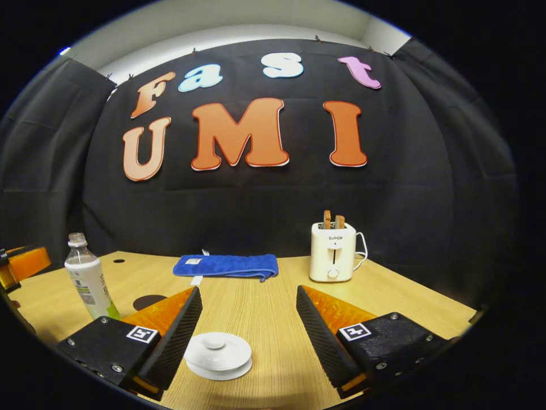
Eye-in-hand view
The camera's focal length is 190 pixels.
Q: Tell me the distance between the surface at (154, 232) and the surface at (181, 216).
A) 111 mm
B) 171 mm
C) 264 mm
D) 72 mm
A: B)
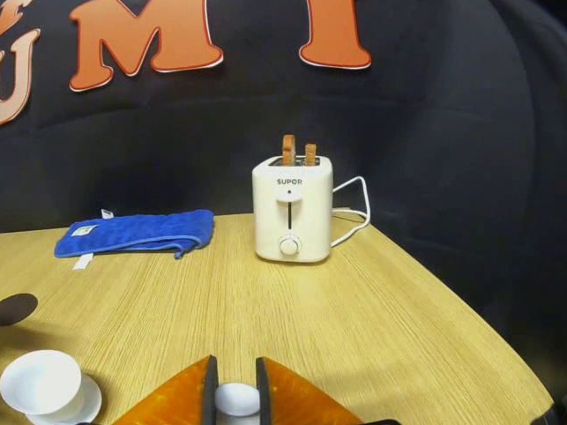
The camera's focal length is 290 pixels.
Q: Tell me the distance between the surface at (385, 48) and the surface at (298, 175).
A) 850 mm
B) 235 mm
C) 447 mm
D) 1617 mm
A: C)
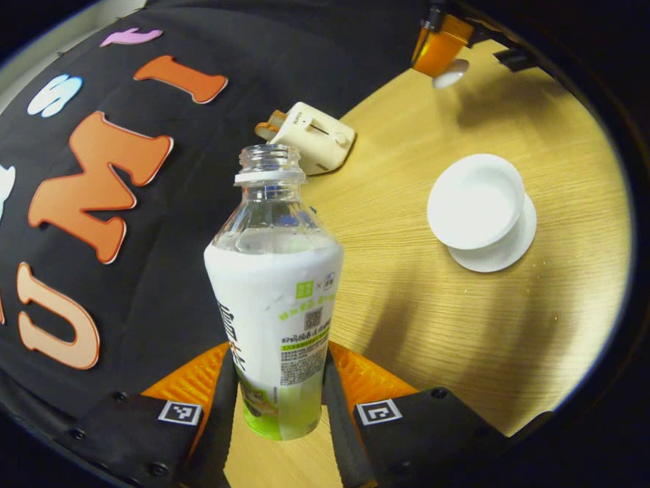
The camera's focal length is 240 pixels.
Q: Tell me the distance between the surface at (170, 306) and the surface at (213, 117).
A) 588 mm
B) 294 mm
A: A)
